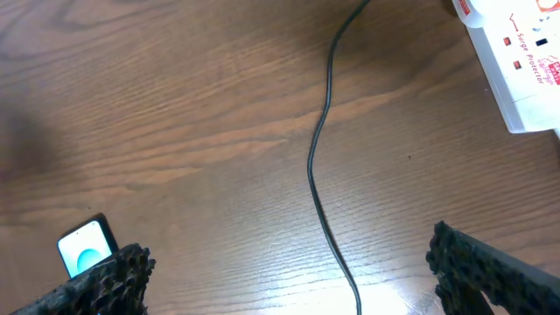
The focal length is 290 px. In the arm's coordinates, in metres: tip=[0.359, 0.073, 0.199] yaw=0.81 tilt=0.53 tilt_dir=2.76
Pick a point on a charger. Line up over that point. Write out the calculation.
Charger: pixel (311, 150)
Where the gripper would land: (319, 201)
Gap right in the picture ≈ -0.009 m
Gap up in the picture ≈ 0.053 m
Picture right, in the arm's axes = (cos(yaw), sin(yaw)) = (cos(0.81), sin(0.81)) = (0.689, 0.724)
Picture up, in the arm's axes = (-sin(yaw), cos(yaw)) = (-0.724, 0.689)
Move = gap right × picture right + gap up × picture up = -0.009 × (0.689, 0.724) + 0.053 × (-0.724, 0.689) = (-0.045, 0.030) m
Target = tip + move = (0.359, 0.073) + (-0.045, 0.030) = (0.314, 0.103) m
Distance to move = √((-0.045)² + 0.030²) = 0.054 m
Lined up before moving (within 0.02 m)? 0.054 ≥ 0.02, so no
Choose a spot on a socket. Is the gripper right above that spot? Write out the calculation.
Socket: pixel (516, 60)
Where the gripper would land: (319, 201)
Gap right in the picture ≈ 0.168 m
Gap up in the picture ≈ 0.125 m
Picture right, in the arm's axes = (cos(yaw), sin(yaw)) = (cos(0.81), sin(0.81)) = (0.689, 0.724)
Picture up, in the arm's axes = (-sin(yaw), cos(yaw)) = (-0.724, 0.689)
Move = gap right × picture right + gap up × picture up = 0.168 × (0.689, 0.724) + 0.125 × (-0.724, 0.689) = (0.025, 0.208) m
Target = tip + move = (0.359, 0.073) + (0.025, 0.208) = (0.384, 0.281) m
Distance to move = √(0.025² + 0.208²) = 0.209 m
Lined up (within 0.02 m)? 0.209 ≥ 0.02, so no
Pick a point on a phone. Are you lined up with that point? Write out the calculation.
Phone: pixel (85, 247)
Where the gripper would land: (319, 201)
Gap right in the picture ≈ -0.288 m
Gap up in the picture ≈ -0.064 m
Picture right, in the arm's axes = (cos(yaw), sin(yaw)) = (cos(0.81), sin(0.81)) = (0.689, 0.724)
Picture up, in the arm's axes = (-sin(yaw), cos(yaw)) = (-0.724, 0.689)
Move = gap right × picture right + gap up × picture up = -0.288 × (0.689, 0.724) + (-0.064) × (-0.724, 0.689) = (-0.152, -0.253) m
Target = tip + move = (0.359, 0.073) + (-0.152, -0.253) = (0.207, -0.180) m
Distance to move = √((-0.152)² + (-0.253)²) = 0.295 m
Lined up (within 0.02 m)? 0.295 ≥ 0.02, so no
